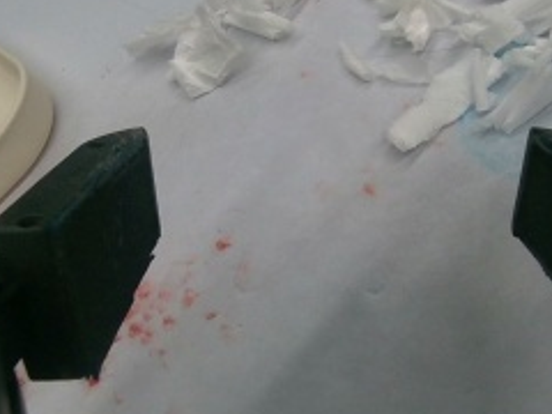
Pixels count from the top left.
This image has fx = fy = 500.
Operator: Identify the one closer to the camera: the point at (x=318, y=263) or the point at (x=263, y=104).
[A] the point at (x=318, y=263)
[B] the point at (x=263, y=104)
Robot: [A]
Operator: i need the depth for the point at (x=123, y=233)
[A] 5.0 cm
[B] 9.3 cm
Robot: [B]
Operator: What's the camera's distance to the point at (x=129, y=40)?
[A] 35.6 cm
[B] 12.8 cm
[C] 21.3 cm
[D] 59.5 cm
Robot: [C]
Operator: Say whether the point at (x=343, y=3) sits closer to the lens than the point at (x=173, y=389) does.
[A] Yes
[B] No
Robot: [B]
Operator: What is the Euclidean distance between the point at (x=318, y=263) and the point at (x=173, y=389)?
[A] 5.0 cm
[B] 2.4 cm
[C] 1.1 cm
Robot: [A]
